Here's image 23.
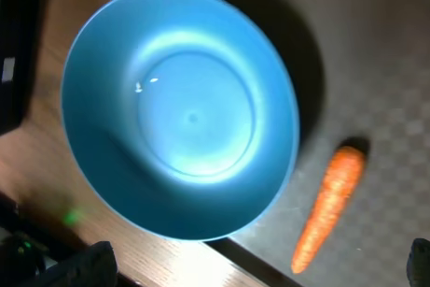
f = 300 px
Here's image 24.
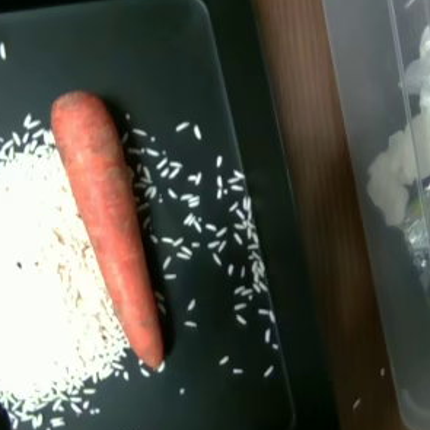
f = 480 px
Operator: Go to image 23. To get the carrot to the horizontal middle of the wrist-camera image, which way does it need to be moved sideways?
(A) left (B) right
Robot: A
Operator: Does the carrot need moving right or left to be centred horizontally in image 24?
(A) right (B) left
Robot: A
